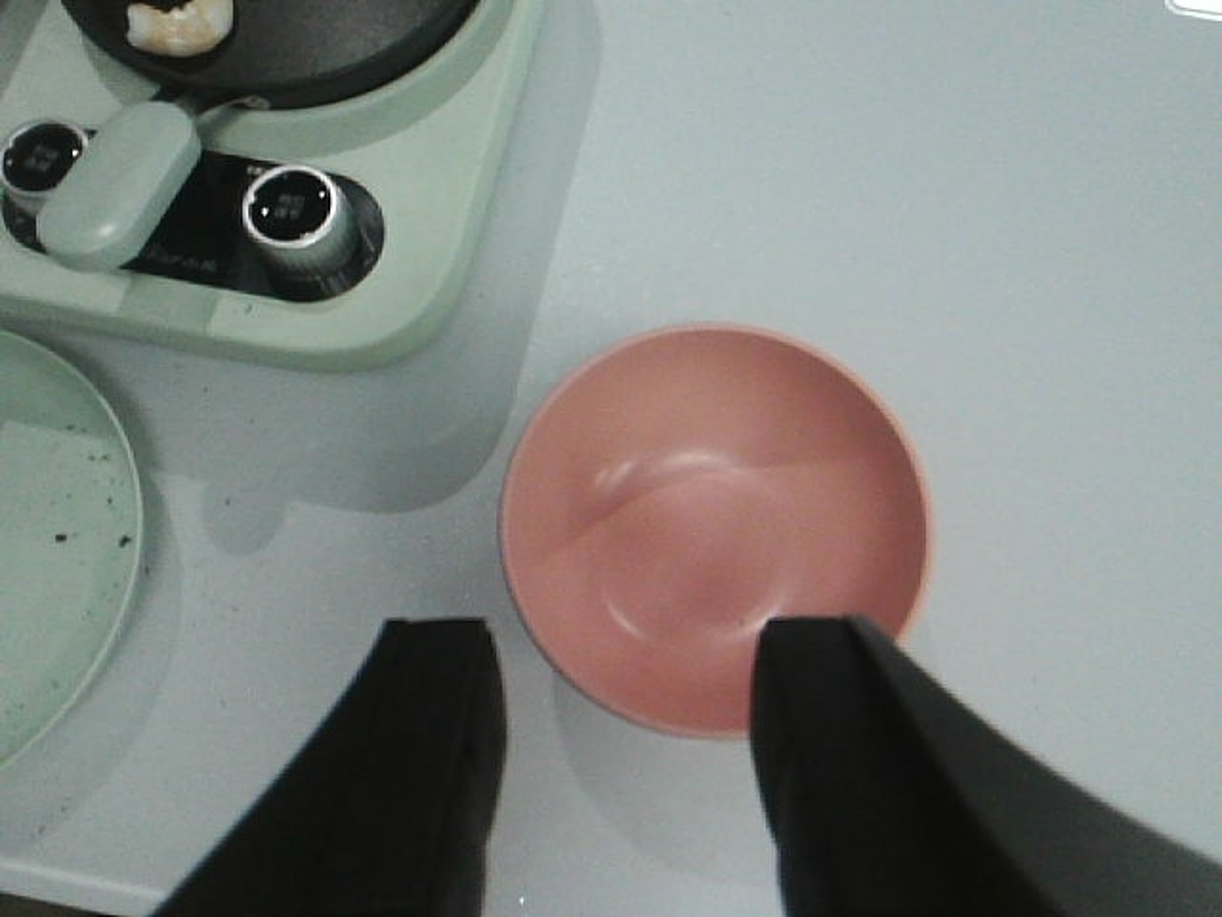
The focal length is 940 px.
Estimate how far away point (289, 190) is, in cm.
31.3
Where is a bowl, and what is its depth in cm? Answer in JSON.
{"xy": [711, 482], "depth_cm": 35.3}
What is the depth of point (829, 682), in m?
0.097
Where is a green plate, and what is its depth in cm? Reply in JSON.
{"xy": [69, 486], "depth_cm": 36.0}
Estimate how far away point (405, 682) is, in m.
0.096
